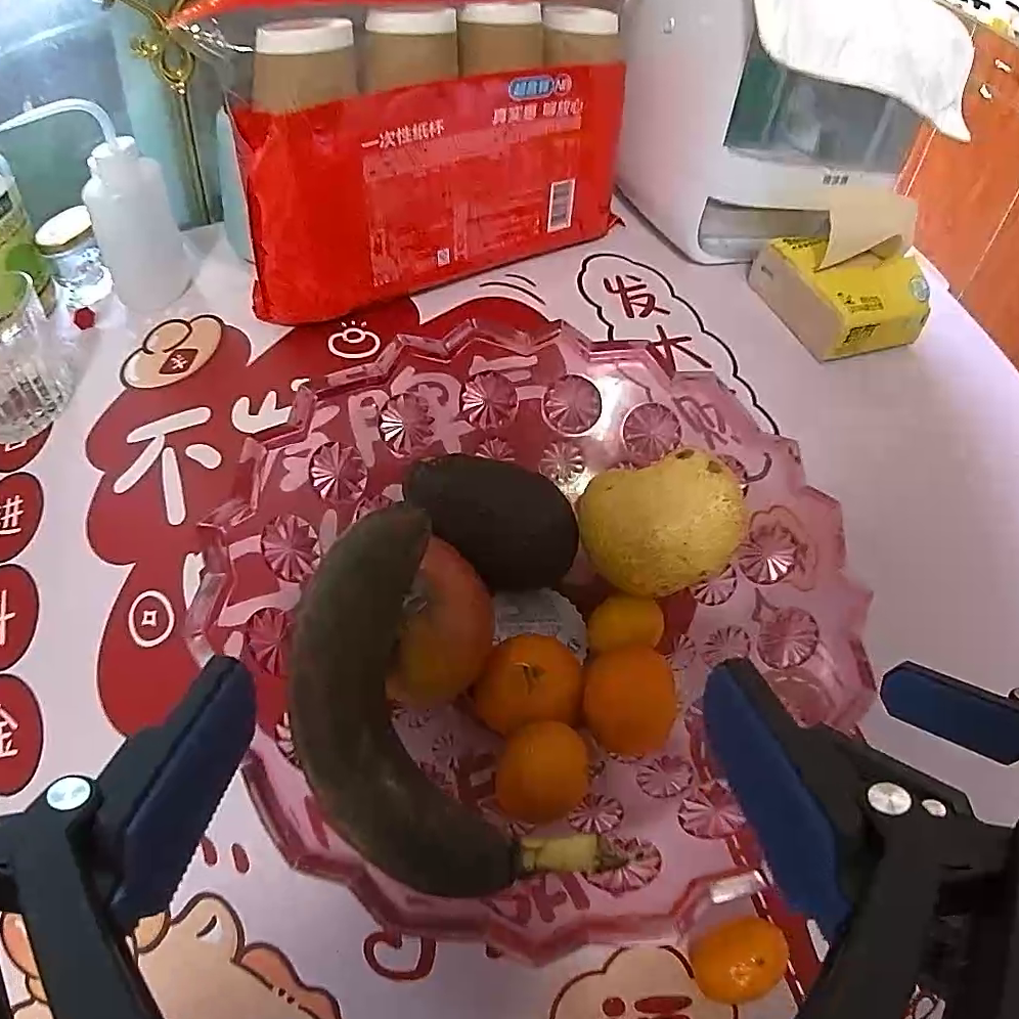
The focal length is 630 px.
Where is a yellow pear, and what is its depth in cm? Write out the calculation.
Pixel: (666, 516)
Endpoints: (645, 464), (686, 590)
Size in pixels = sqrt((686 - 645)**2 + (590 - 464)**2) = 133 px
True size ~ 5.5 cm
Distance from the camera = focal length * true size / size in pixels = 630 * 5.5 / 133 = 26.1 cm
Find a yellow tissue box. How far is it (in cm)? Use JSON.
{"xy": [845, 296], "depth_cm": 38.5}
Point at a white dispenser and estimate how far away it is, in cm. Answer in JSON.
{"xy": [763, 91], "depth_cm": 33.1}
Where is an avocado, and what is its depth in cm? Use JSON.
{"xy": [497, 516], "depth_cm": 26.1}
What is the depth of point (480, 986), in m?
0.198
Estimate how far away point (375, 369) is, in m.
0.288
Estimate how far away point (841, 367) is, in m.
0.416
